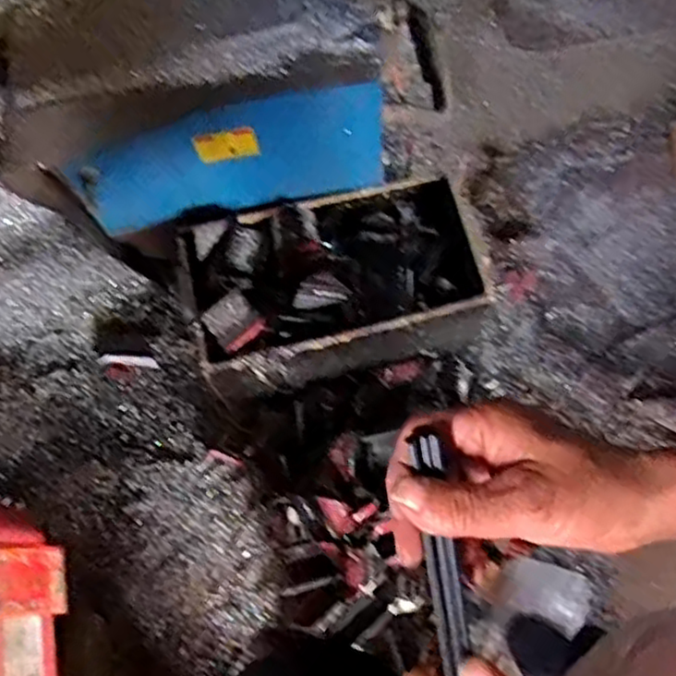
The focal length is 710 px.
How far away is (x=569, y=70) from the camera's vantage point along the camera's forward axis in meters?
1.75

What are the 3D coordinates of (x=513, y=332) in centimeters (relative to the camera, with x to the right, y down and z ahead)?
(38.3, -1.1, 154.8)

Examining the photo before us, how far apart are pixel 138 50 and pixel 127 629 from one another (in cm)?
103.8

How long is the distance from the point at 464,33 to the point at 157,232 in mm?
1003

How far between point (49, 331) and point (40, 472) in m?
0.31

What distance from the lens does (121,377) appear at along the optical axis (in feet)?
5.05

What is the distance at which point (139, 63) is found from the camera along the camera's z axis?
1058mm

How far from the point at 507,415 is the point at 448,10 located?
1.74 meters

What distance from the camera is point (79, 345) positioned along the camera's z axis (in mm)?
1557

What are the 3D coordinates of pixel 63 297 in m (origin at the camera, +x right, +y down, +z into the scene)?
(-0.612, -0.090, 1.584)

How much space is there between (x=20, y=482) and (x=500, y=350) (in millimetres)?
1044

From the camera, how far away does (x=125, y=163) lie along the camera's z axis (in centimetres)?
118.8

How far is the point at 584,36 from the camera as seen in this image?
1794 mm

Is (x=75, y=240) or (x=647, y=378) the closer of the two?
(x=647, y=378)

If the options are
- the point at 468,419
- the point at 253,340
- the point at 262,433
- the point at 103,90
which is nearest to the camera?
the point at 468,419

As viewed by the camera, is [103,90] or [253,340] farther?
[253,340]

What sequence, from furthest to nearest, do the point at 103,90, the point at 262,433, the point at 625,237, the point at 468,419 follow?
the point at 625,237, the point at 262,433, the point at 103,90, the point at 468,419

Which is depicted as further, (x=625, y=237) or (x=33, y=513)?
(x=625, y=237)

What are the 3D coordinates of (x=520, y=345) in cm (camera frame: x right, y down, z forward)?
(39.5, 1.7, 153.8)

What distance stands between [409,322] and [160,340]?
59.4 cm

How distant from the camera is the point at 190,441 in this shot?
4.916 ft

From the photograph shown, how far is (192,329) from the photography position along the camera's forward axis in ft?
4.21

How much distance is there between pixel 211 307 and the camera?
1284mm
